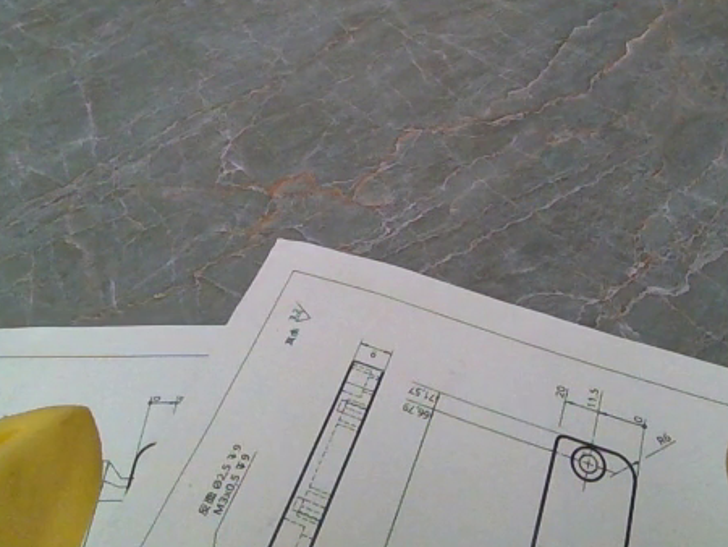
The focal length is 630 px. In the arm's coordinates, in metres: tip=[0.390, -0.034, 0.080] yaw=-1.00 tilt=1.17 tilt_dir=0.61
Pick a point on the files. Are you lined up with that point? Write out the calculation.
Files: pixel (423, 445)
Going straight down, the gripper lands at: (438, 540)
Gap right in the picture ≈ -0.003 m
Gap up in the picture ≈ 0.022 m
Picture right, in the arm's axes = (cos(yaw), sin(yaw)) = (cos(-1.00), sin(-1.00)) = (0.540, -0.841)
Picture up, in the arm's axes = (-sin(yaw), cos(yaw)) = (0.841, 0.540)
Move = gap right × picture right + gap up × picture up = -0.003 × (0.540, -0.841) + 0.022 × (0.841, 0.540) = (0.017, 0.014) m
New position = tip + move = (0.390, -0.034) + (0.017, 0.014) = (0.407, -0.020) m
Length of the move = √(0.017² + 0.014²) = 0.022 m
Lined up (within 0.02 m)? 0.022 ≥ 0.02, so no
